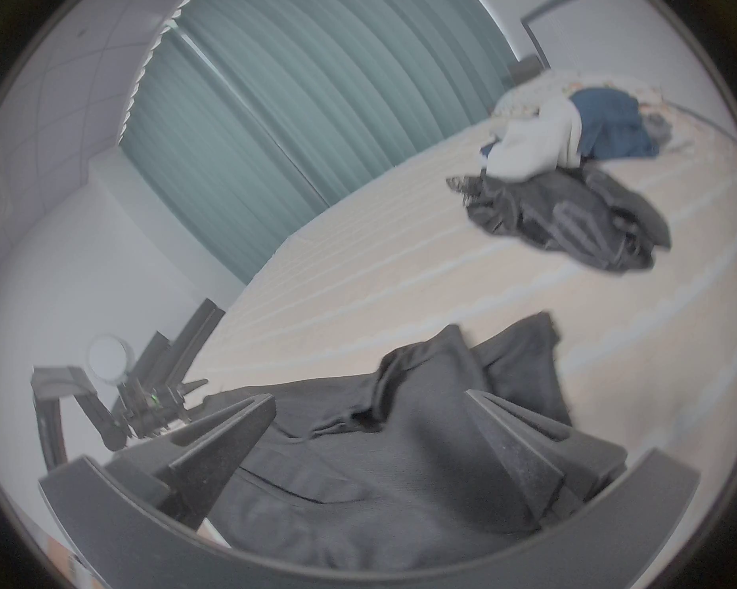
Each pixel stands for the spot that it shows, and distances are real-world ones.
The straight-line distance between pixel <430, 140> and pixel <535, 344> is 1496 millimeters.
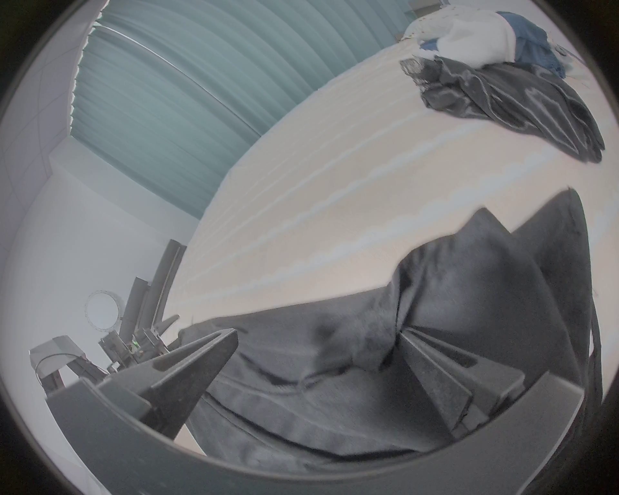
The straight-line distance between pixel <230, 165> and pixel <169, 161> is 767 millimeters.
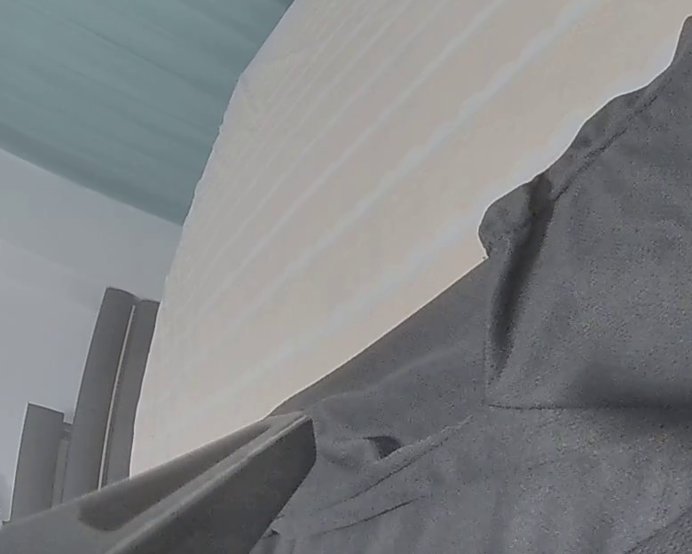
The straight-line distance between pixel <231, 160> and pixel <219, 68> is 1065 millimeters.
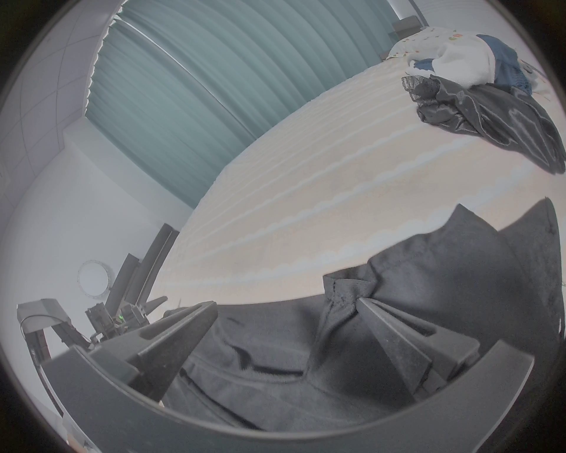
The straight-line distance between pixel <223, 227> and pixel <388, 134> is 410 millimeters.
